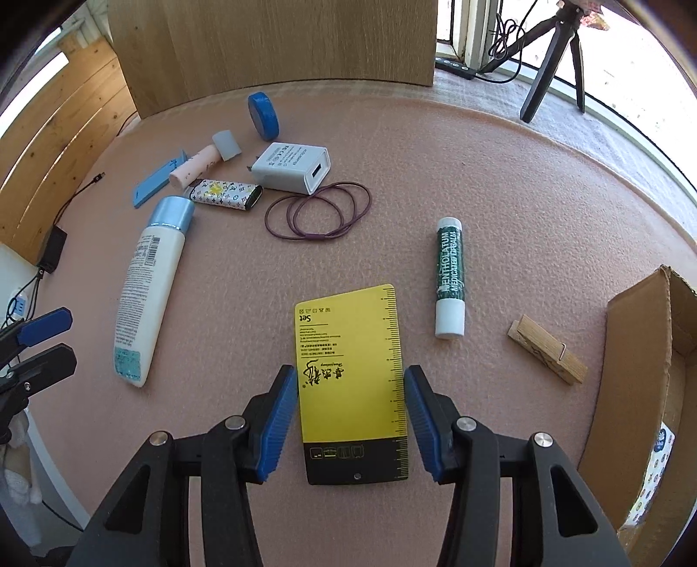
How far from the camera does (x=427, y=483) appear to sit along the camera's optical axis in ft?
0.374

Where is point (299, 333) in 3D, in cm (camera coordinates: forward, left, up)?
(12.8, 2.4, -1.5)

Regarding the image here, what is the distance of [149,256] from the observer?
149mm

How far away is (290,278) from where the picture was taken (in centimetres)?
16.0

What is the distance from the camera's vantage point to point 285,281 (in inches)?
6.31

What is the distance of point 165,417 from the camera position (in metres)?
0.139

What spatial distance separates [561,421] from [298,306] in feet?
0.556

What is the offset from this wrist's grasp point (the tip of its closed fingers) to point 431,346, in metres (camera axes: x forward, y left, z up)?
(0.009, -0.043, 0.013)

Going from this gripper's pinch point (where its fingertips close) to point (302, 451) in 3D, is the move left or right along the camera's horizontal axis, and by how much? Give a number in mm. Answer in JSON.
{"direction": "left", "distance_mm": 26}

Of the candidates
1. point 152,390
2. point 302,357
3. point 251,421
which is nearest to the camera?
point 251,421

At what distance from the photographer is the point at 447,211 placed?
16.4cm

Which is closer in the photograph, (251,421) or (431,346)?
(251,421)

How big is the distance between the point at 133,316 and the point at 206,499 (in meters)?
0.153

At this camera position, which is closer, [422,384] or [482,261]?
[422,384]

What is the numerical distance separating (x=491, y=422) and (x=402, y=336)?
2.77 inches

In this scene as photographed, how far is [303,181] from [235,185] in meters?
0.061

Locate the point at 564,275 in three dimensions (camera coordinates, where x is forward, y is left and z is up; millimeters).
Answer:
(141, -147, 19)

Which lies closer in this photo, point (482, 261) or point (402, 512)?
point (402, 512)

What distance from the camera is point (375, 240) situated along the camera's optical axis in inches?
6.39

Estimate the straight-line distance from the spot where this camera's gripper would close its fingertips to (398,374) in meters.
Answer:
0.024

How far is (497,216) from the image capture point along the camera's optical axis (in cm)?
16.0

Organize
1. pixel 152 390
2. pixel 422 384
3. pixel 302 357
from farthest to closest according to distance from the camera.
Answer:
pixel 152 390 → pixel 302 357 → pixel 422 384

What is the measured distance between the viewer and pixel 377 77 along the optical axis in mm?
236

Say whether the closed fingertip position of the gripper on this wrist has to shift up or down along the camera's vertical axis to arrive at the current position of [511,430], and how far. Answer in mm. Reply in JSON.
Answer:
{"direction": "down", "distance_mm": 34}

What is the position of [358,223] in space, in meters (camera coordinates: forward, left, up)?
(0.168, -0.006, 0.051)

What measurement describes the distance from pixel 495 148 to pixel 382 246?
0.150m
